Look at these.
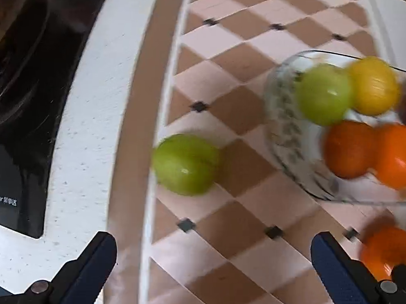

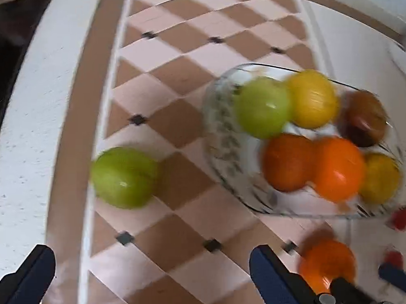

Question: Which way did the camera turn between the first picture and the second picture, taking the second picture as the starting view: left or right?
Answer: left

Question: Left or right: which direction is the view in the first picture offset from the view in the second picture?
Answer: left

